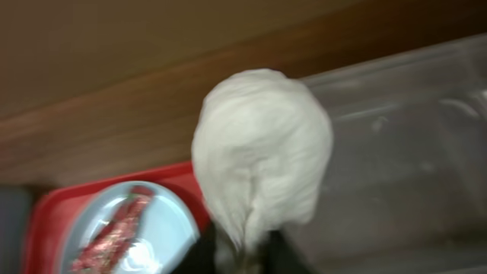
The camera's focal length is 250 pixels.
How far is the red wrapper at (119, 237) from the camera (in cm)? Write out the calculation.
Physical size ≈ 3.9 cm
Endpoints: (105, 226), (129, 245)
Size in pixels = √((129 - 105)² + (245 - 226)²) = 31 px
Depth = focal length · physical size / size in pixels = 250 · 3.9 / 31 = 31.5 cm
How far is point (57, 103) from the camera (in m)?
0.41
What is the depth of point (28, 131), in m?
0.41
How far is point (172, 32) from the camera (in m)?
0.34
